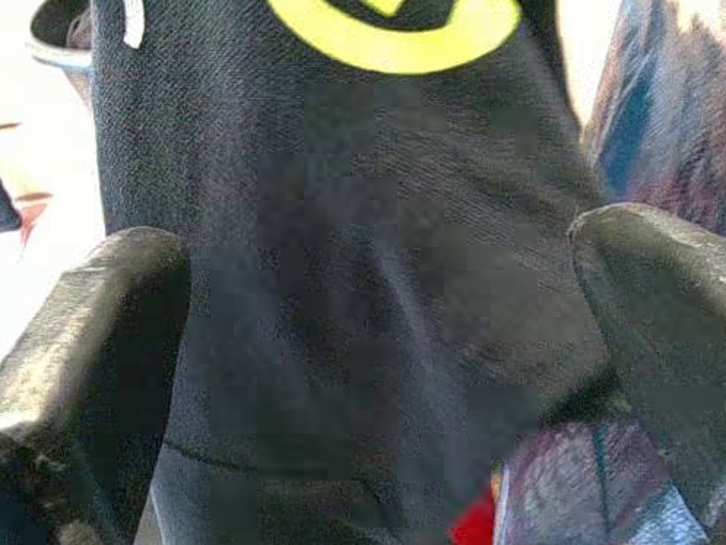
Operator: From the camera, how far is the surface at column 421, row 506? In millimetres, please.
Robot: 154 mm.
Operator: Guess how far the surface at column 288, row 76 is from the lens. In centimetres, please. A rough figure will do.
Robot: 10 cm.
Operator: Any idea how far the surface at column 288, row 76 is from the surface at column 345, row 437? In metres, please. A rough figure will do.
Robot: 0.08 m.
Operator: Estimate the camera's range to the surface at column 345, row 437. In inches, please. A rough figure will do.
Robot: 6 in.
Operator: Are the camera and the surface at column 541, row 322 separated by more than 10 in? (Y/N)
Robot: N.
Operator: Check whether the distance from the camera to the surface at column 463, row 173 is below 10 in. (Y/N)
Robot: Y.
